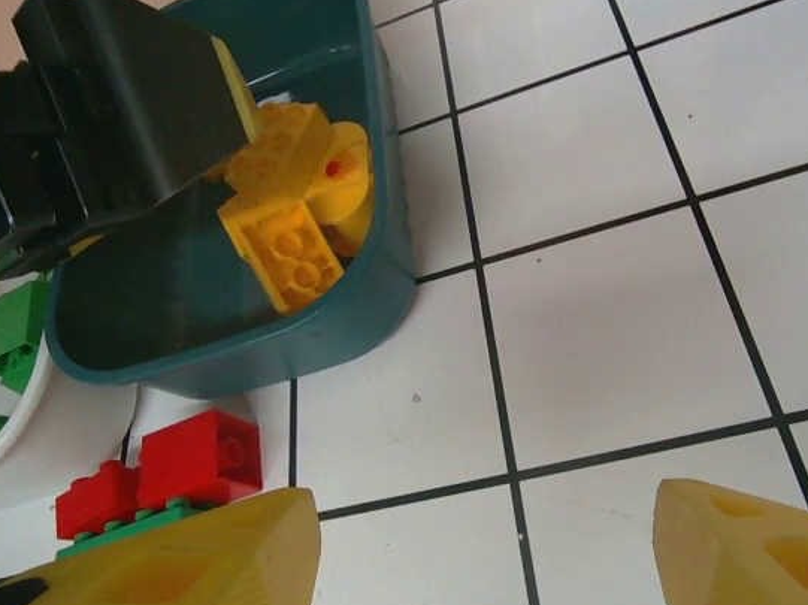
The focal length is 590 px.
Measured against the claw, the yellow lego seen at [277, 233] lies left.
With respect to the fingers, the dark teal tray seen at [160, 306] is located on the left.
The side of the gripper that the red lego seen at [203, 457] is on is the left.
Along the tool axis, the yellow lego seen at [277, 233] sits beyond the tool tip by 20 cm.
